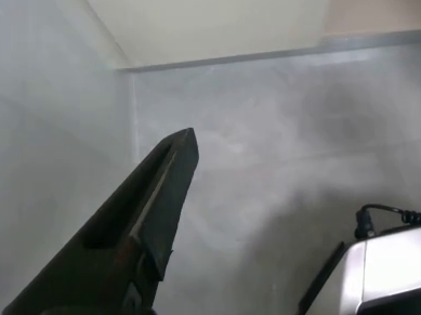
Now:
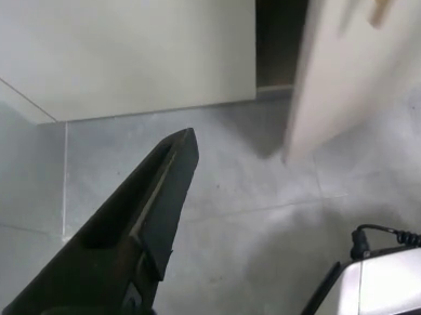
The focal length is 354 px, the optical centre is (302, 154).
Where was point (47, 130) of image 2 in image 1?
[119, 77]
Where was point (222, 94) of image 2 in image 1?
[286, 42]
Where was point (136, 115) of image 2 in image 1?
[196, 66]
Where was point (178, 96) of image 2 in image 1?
[247, 42]
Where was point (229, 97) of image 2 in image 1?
[293, 45]
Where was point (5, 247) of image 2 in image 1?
[102, 179]
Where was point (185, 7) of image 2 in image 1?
out of view
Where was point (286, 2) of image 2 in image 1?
out of view
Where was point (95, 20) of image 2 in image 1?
out of view
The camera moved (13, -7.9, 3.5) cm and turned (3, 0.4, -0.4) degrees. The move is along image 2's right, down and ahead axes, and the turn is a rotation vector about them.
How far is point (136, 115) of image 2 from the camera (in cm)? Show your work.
Match in image 1: (196, 66)
Lens distortion: small
With the camera's turn undone = (196, 66) rotated by (-3, -0.4, 0.4) degrees = (195, 85)
Disparity in x = 195 − 136 = 59 px
Pixels from centre = 195 − 302 = -107 px
Depth = (focal length × move right − pixels from centre × move ahead) ÷ disparity = (354 × 13 − (-107) × 3.5) ÷ 59 = (4602 − (-374.5)) ÷ 59 = 4976.5 ÷ 59 = 84.3 cm
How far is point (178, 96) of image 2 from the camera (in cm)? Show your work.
Match in image 1: (247, 42)
Lens distortion: small
With the camera's turn undone = (247, 42) rotated by (-3, -0.4, 0.4) degrees = (246, 62)
Disparity in x = 246 − 178 = 68 px
Pixels from centre = 246 − 302 = -56 px
Depth = (focal length × move right − pixels from centre × move ahead) ÷ disparity = (354 × 13 − (-56) × 3.5) ÷ 68 = (4602 − (-196)) ÷ 68 = 4798 ÷ 68 = 70.6 cm
